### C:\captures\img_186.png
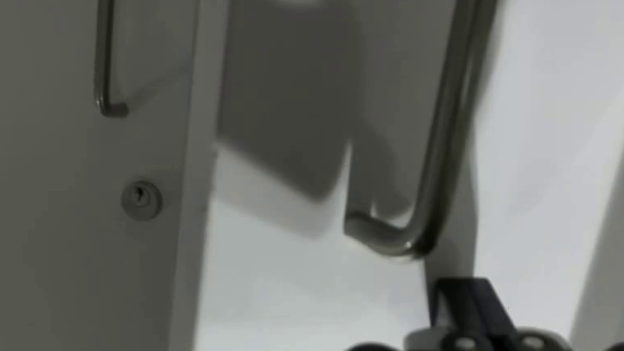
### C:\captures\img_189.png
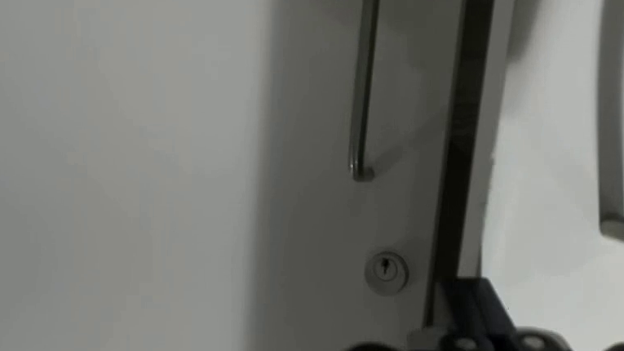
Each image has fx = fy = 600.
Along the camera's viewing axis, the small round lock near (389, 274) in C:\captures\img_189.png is 32.4 centimeters out.
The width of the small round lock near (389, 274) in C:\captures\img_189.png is 2.4 centimeters.
